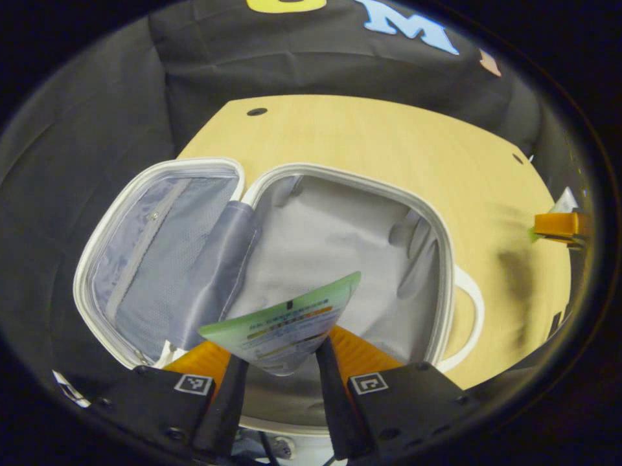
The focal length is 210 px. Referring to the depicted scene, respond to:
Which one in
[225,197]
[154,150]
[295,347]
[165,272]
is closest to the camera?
[295,347]

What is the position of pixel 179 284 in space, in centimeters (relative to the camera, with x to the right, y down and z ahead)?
(-14.2, 6.5, 18.3)

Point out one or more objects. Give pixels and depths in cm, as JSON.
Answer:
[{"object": "suitcase", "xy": [283, 259], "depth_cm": 23.0}, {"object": "flat green-and-white sachet", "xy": [289, 323], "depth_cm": 7.6}, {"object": "wooden table", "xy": [387, 142], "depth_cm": 37.7}]

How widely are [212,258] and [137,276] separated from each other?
0.130 metres

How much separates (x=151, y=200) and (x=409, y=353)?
0.402 meters

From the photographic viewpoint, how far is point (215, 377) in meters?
0.065

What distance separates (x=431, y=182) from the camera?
0.320 m

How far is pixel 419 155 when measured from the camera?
1.188 feet

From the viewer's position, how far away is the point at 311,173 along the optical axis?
0.784ft

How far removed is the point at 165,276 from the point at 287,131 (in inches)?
15.40

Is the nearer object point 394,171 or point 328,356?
point 328,356

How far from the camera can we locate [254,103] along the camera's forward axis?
0.496m

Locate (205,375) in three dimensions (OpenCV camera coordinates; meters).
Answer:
(-0.046, 0.077, 0.064)

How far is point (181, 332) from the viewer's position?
132mm

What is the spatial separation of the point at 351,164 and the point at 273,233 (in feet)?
0.669

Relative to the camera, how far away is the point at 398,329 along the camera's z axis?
0.590 ft

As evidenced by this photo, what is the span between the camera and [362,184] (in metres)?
0.227

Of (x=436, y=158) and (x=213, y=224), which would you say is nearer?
(x=213, y=224)
